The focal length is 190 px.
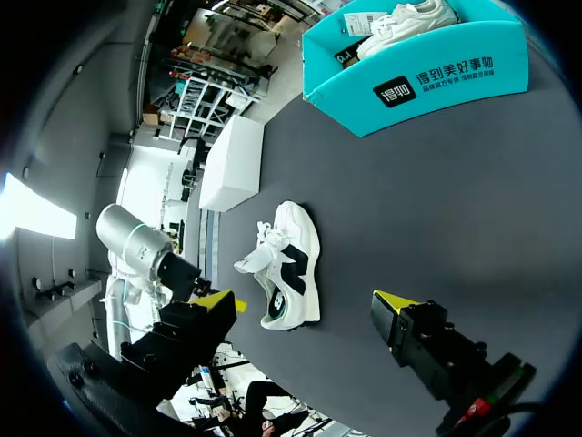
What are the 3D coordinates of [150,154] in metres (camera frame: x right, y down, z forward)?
(-3.783, -1.719, 3.340)

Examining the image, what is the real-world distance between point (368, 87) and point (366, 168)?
6.24 inches

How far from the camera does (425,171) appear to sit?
0.255m

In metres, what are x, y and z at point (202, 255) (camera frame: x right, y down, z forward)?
(-0.795, 0.244, 1.330)

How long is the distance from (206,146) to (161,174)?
1440 millimetres

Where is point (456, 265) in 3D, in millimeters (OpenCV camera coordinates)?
(219, 59, 205)

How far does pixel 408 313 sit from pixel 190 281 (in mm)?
344

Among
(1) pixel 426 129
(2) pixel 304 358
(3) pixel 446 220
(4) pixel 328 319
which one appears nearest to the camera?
(3) pixel 446 220

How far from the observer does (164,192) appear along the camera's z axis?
334.8 centimetres

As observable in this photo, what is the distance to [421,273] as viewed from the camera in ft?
0.809

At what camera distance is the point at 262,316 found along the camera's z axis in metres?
0.569

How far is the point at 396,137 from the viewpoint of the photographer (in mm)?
294

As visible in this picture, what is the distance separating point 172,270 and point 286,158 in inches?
17.00

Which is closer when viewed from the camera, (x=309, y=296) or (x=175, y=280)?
(x=175, y=280)

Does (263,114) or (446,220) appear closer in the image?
(446,220)

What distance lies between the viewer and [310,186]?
1.498 feet

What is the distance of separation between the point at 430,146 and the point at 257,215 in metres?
0.553

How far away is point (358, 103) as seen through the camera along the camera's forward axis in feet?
0.834

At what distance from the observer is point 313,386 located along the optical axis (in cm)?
36.7

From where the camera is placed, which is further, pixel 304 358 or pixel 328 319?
pixel 304 358

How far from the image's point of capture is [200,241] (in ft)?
4.634

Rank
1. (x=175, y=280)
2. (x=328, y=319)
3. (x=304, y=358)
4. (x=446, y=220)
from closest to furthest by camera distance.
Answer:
(x=446, y=220)
(x=175, y=280)
(x=328, y=319)
(x=304, y=358)

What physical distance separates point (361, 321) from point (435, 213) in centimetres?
23.0
